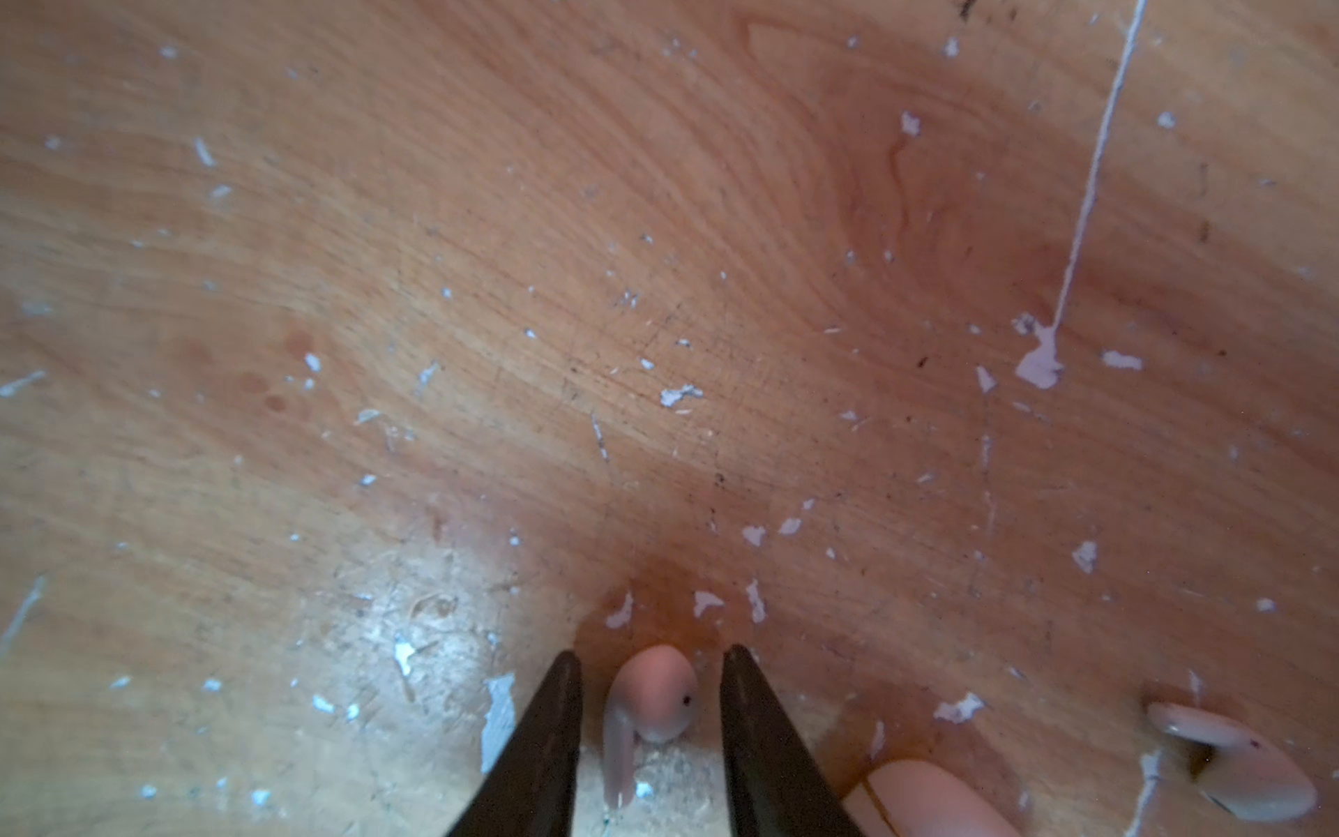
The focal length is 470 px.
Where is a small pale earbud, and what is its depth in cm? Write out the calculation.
Position in the image: (653, 692)
Endpoints: (603, 764), (684, 656)
Size in the image = √((684 - 603)² + (764 - 656)²) = 135 px
True size ≈ 2.8 cm
Depth = focal length · true size / size in the image = 470 · 2.8 / 135 = 9.7 cm
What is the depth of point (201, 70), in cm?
9.0
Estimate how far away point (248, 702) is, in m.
0.093
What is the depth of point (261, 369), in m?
0.092
